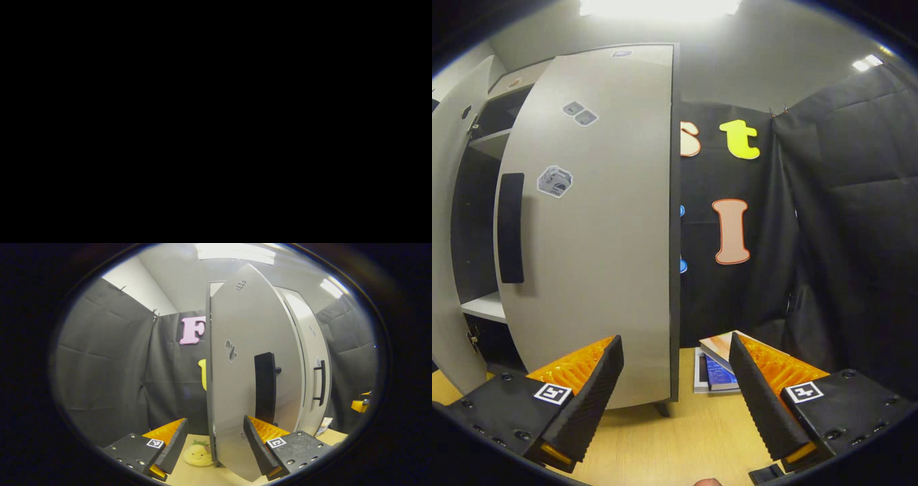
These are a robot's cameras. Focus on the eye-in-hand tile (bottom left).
- Camera distance of point x=140, y=428?
Options: 13.6 cm | 28.0 cm | 57.7 cm | 6.6 cm
- 57.7 cm
- what depth is point x=137, y=423 at
Options: 95.2 cm | 57.8 cm
- 57.8 cm
- Along the viewing direction, how far away is point x=141, y=433?
Options: 31.7 cm | 56.4 cm
- 56.4 cm
- Which one's nearer, point x=207, y=349 or point x=196, y=409?
Options: point x=207, y=349 | point x=196, y=409
- point x=207, y=349
- Ranking point x=174, y=356 and point x=210, y=360 by distance from the camera, which comes out farther?
Options: point x=174, y=356 | point x=210, y=360
- point x=174, y=356
